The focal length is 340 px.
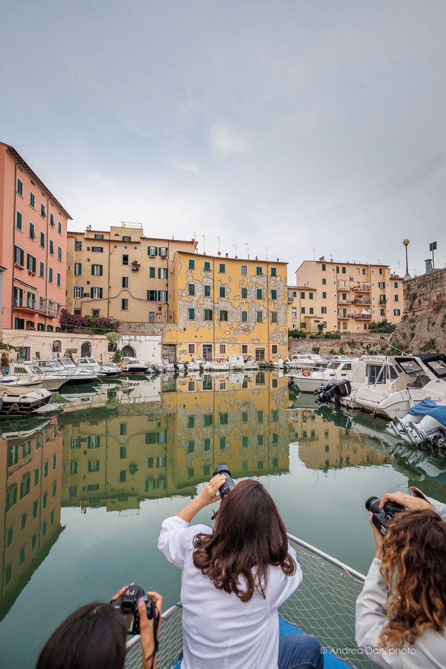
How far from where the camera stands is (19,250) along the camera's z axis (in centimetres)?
2102

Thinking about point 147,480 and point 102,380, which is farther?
point 102,380

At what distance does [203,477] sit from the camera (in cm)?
598

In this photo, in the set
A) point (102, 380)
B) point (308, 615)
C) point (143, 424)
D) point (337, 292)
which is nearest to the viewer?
point (308, 615)

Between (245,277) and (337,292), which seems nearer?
(245,277)

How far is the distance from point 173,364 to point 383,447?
26227 millimetres

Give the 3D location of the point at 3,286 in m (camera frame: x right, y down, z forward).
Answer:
(-12.24, -2.69, 19.05)

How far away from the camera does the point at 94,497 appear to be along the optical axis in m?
5.18

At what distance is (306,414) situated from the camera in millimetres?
11969

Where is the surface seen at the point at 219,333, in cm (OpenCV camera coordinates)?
(-39, -14, 3662)

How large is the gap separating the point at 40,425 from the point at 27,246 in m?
17.0

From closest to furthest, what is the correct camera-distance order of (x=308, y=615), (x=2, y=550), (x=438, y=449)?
(x=308, y=615), (x=2, y=550), (x=438, y=449)

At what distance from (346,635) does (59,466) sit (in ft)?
18.2

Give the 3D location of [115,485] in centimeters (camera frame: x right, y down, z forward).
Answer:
(-178, 249, 565)

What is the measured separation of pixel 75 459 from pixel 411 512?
22.3 feet

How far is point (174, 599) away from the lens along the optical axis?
2.99 meters

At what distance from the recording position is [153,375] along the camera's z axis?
2761 cm

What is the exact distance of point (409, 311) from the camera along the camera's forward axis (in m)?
21.8

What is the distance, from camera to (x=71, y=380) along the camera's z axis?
17.9 m

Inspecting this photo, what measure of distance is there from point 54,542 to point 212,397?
11977 mm

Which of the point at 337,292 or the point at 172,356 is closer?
the point at 172,356

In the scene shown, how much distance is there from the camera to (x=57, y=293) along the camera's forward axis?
27.0 metres

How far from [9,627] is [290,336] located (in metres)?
40.4
